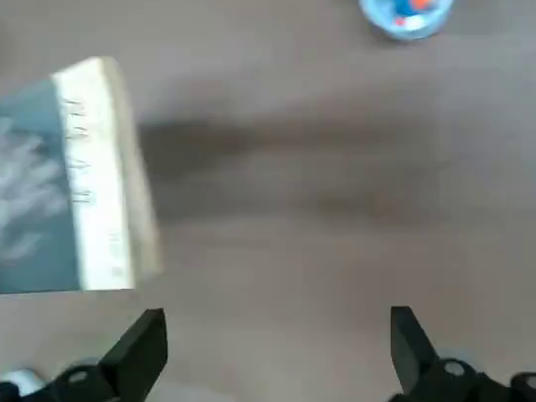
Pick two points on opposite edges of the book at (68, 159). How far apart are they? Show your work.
Physical span ≈ 17.3 cm
Opposite edges: (65, 69), (73, 289)
Apparent span = √((73 − 65)² + (289 − 69)²) = 220 px
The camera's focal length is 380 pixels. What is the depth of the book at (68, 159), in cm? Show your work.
Depth = focal length × physical span ÷ apparent span = 380 × 17.3 ÷ 220 = 29.9 cm
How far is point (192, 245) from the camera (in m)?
0.672
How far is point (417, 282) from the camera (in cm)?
53.4
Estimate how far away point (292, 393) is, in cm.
65.8
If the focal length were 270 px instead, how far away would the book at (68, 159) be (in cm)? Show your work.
Depth = focal length × physical span ÷ apparent span = 270 × 17.3 ÷ 220 = 21.2 cm
